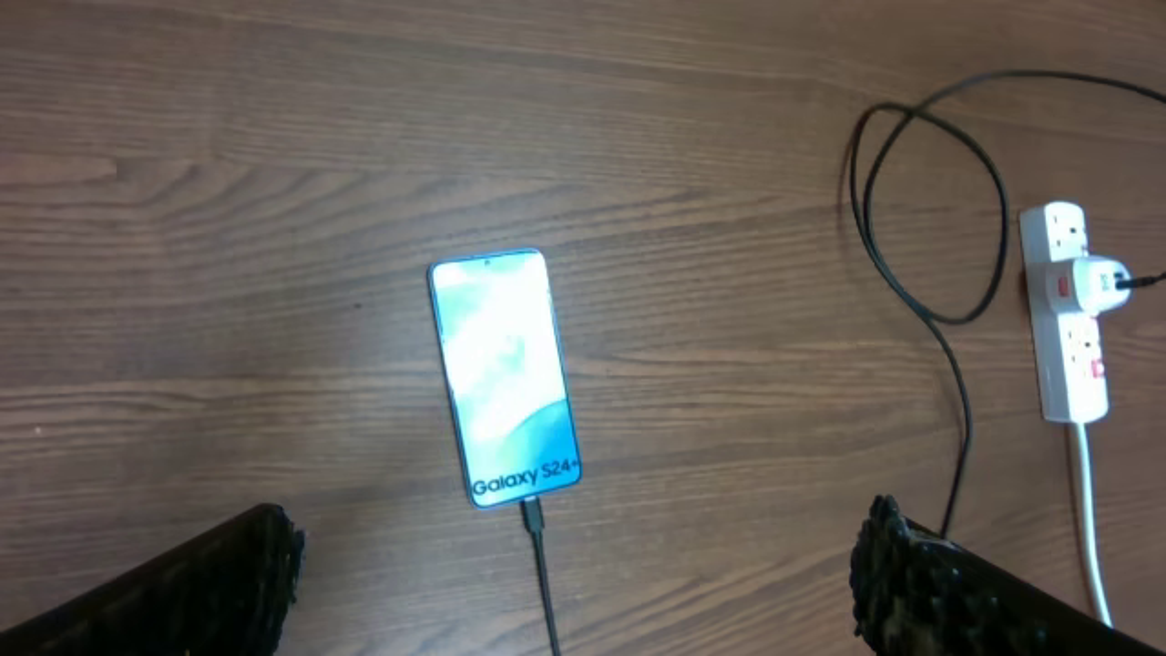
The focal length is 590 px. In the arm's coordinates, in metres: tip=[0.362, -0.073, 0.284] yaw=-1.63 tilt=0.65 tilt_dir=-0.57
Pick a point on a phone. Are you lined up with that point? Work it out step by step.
Phone: pixel (492, 288)
Spot straight below the gripper: (417, 425)
Error right in the picture ≈ 0.042 m
Error up in the picture ≈ 0.088 m
Picture right, in the arm's axes = (cos(yaw), sin(yaw)) = (cos(-1.63), sin(-1.63)) = (-0.059, -0.998)
Picture up, in the arm's axes = (-sin(yaw), cos(yaw)) = (0.998, -0.059)
Move = error right × picture right + error up × picture up = 0.042 × (-0.059, -0.998) + 0.088 × (0.998, -0.059) = (0.085, -0.047) m
Goal = tip + move = (0.362, -0.073) + (0.085, -0.047) = (0.447, -0.120) m
Distance to move = √(0.085² + (-0.047)²) = 0.097 m
Lined up (within 0.02 m)? 0.097 ≥ 0.02, so no
